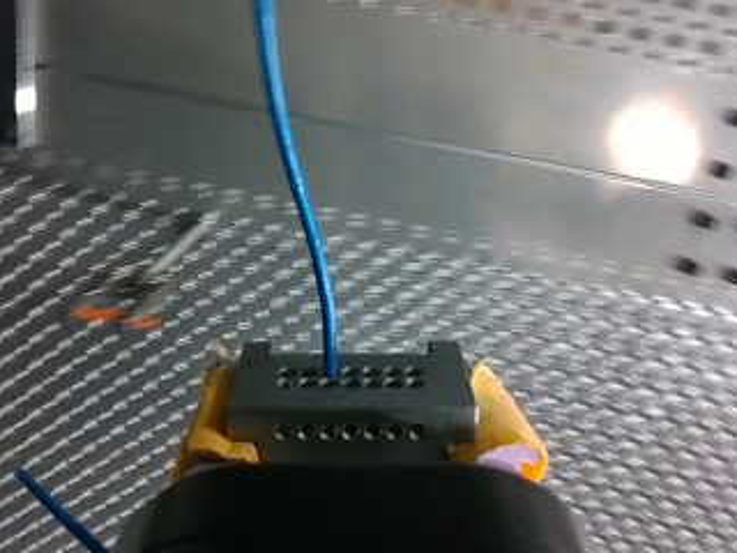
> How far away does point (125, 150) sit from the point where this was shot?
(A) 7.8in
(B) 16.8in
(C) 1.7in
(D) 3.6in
(B) 16.8in
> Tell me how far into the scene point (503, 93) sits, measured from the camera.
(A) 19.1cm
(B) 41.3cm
(B) 41.3cm
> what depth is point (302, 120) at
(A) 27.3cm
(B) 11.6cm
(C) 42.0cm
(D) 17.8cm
(C) 42.0cm
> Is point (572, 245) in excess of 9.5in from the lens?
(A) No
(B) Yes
(B) Yes
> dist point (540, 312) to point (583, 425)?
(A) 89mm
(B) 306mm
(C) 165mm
(A) 89mm
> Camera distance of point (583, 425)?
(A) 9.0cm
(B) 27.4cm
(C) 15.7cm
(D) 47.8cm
(D) 47.8cm
